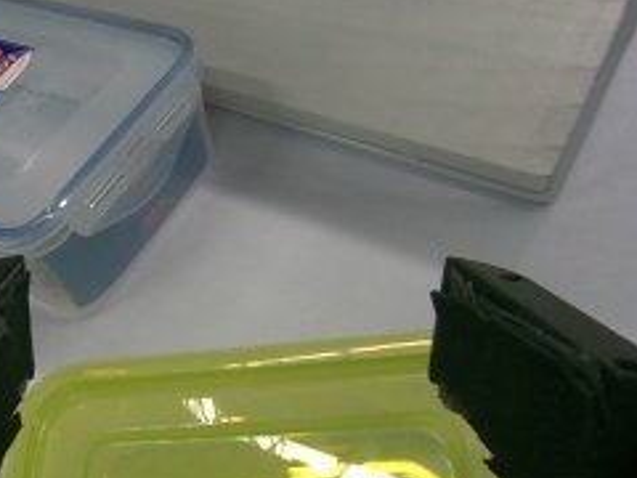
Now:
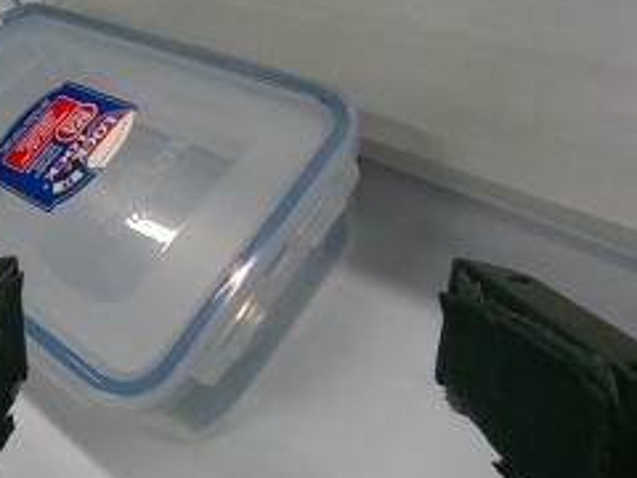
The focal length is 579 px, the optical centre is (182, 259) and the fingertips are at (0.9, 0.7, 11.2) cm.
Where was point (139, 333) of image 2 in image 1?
[24, 199]
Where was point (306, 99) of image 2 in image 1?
[162, 40]
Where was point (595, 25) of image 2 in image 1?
[392, 9]
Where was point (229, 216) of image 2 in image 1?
[98, 116]
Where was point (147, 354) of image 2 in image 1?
[29, 212]
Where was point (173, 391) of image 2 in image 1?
[52, 235]
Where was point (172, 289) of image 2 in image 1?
[50, 169]
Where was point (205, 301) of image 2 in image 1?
[77, 172]
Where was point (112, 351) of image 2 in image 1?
[2, 212]
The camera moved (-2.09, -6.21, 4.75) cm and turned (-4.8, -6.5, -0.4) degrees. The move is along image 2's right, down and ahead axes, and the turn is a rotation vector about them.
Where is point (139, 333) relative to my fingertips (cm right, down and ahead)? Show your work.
Same point in image 1: (24, 199)
Lens distortion: small
Without the rotation = (24, 199) rotated by (4.8, 6.5, 0.4) degrees = (92, 151)
Shift in y = 151 - 333 = -182 px
Pixels from centre = 151 - 259 = -108 px
Depth = (focal length × move down - pixels from centre × move ahead) / shift = (579 × (-6.21) - (-108) × 4.75) / (-182) = (-3595.59 - (-513)) / (-182) = -3082.59 / (-182) = 16.9 cm
Right of the camera = (x - centre x) × depth / focal length = (139 - 182) × 16.9 / 579 = -1.3 cm
Down from the camera = (y - centre y) × depth / focal length = (333 - 259) × 16.9 / 579 = 2.2 cm
Offset = (right, down, depth) - fingertips = (-1.3, 2.2, 16.9) - (0.9, 0.7, 11.2) = (-2.2, 1.5, 5.7) cm
Would the fingertips close on that exact spot? no
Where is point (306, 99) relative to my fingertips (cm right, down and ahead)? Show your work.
Same point in image 1: (162, 40)
Lens distortion: small
Without the rotation = (162, 40) rotated by (4.8, 6.5, 0.4) degrees = (230, -18)
Shift in y = -18 - 99 = -117 px
Pixels from centre = -18 - 259 = -277 px
Depth = (focal length × move down - pixels from centre × move ahead) / shift = (579 × (-6.21) - (-277) × 4.75) / (-117) = (-3595.59 - (-1315.75)) / (-117) = -2279.84 / (-117) = 19.5 cm
Right of the camera = (x - centre x) × depth / focal length = (306 - 182) × 19.5 / 579 = 4.2 cm
Down from the camera = (y - centre y) × depth / focal length = (99 - 259) × 19.5 / 579 = -5.4 cm
Offset = (right, down, depth) - fingertips = (4.2, -5.4, 19.5) - (0.9, 0.7, 11.2) = (3.3, -6.1, 8.3) cm
Would the fingertips close on that exact spot? no
